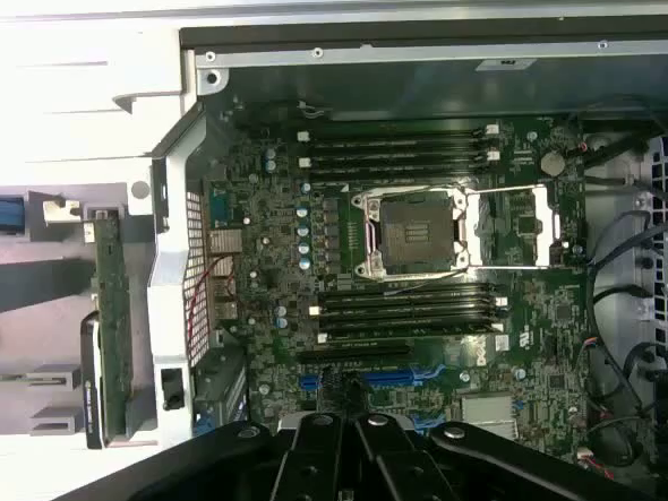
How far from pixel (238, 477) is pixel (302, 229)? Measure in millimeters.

That's roughly 266 mm.

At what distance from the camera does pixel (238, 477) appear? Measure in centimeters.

Its depth is about 9.3 cm.

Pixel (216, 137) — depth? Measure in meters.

Somewhere near 0.263 m.

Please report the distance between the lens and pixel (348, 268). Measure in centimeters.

The camera is 36.0 cm from pixel (348, 268).

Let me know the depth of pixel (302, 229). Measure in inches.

Roughly 13.8 in from the viewpoint.

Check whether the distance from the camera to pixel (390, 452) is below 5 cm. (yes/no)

no

